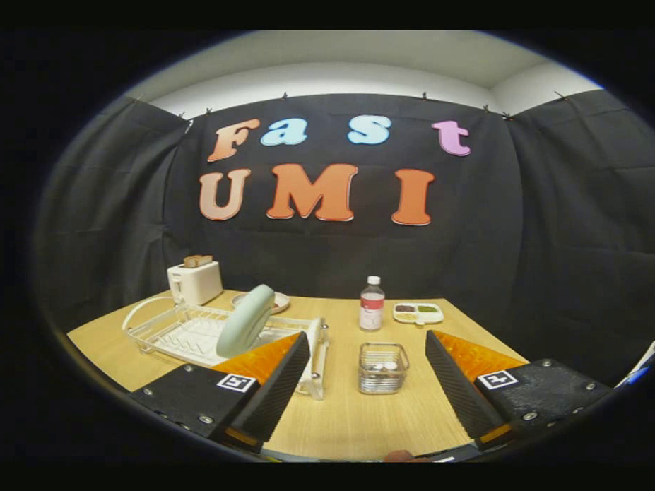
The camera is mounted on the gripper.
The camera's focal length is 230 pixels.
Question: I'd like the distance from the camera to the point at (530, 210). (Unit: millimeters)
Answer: 689

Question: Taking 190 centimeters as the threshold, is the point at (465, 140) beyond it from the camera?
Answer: No.

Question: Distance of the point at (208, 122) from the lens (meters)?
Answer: 1.022

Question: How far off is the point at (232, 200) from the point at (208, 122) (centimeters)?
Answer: 65.1

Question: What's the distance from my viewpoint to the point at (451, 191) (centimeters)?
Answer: 81.2

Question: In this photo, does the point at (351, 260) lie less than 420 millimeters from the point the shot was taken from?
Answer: No.

